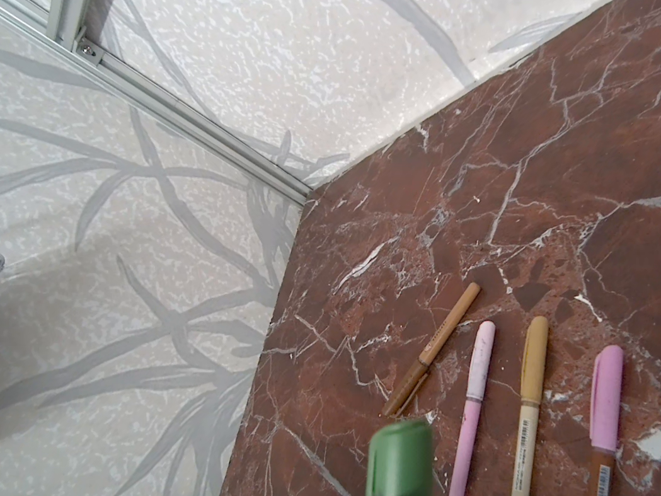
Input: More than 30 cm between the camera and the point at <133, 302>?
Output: Yes.
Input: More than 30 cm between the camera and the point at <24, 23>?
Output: Yes.
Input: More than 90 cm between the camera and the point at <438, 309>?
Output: No.
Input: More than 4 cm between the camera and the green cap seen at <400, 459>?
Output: Yes.
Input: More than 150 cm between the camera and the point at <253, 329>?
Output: No.
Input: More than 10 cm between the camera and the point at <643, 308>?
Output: Yes.
